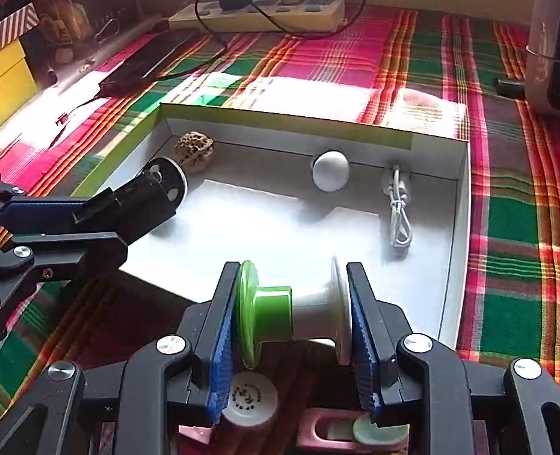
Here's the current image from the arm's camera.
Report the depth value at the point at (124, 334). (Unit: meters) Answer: approx. 0.198 m
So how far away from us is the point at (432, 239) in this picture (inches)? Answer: approx. 8.2 in
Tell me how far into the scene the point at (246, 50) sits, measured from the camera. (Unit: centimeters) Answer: approx. 41.3 cm
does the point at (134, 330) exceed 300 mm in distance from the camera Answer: no
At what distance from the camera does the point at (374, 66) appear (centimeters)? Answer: approx. 34.6 cm
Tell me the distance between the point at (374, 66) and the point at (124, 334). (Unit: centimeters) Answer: approx. 33.1 cm
